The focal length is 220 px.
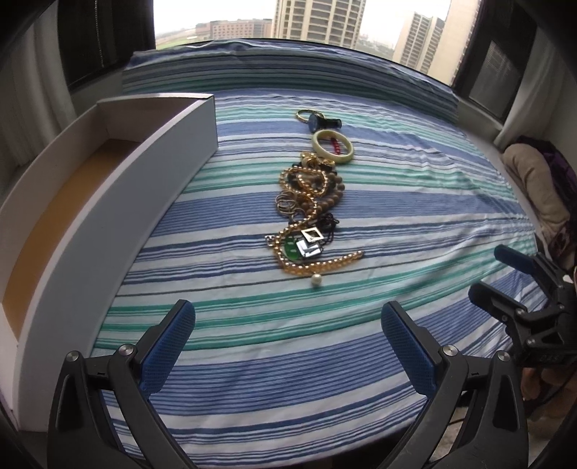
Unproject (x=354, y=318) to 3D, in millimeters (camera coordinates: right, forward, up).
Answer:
(71, 215, -84)

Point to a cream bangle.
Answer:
(332,146)

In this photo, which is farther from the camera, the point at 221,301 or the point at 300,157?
the point at 300,157

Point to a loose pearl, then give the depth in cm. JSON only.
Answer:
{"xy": [316, 280], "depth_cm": 23.0}

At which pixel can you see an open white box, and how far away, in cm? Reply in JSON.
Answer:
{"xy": [119, 202], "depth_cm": 17.2}

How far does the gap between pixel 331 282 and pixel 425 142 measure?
492 millimetres

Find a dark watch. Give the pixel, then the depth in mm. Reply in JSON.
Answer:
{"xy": [323, 123], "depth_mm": 374}

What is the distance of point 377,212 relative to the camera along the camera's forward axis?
30.1 cm

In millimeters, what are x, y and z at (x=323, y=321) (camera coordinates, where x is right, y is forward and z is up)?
(37, 212, -83)

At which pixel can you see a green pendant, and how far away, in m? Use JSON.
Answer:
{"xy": [290, 249], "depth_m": 0.251}

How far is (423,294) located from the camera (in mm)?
237

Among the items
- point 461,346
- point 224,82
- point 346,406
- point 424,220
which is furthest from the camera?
point 224,82

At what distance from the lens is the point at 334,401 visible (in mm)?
167

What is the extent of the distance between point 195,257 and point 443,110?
965mm

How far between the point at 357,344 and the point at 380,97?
0.721m

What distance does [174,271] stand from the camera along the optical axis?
0.221m

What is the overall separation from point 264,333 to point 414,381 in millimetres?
156

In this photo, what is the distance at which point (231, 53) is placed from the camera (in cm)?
43.0

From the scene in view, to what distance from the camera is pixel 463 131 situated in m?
0.635

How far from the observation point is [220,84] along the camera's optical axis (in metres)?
0.487

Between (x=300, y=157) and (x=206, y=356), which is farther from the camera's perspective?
(x=300, y=157)

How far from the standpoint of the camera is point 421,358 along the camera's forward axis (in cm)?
6.4
